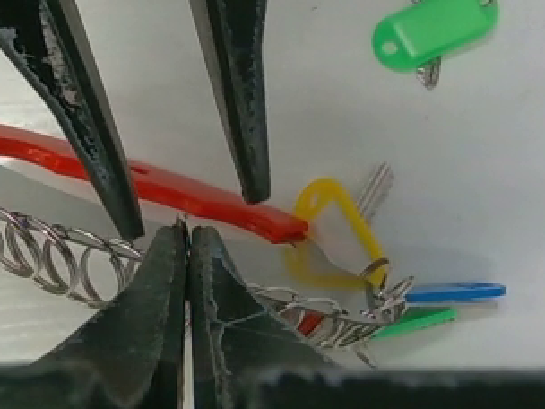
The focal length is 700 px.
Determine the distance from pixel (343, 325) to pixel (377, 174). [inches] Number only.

2.1

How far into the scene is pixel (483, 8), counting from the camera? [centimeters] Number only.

26.1

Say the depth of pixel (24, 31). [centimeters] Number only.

11.6

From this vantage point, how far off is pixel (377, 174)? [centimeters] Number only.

25.3

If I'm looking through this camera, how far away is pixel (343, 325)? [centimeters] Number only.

24.2

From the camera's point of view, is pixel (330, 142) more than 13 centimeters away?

yes

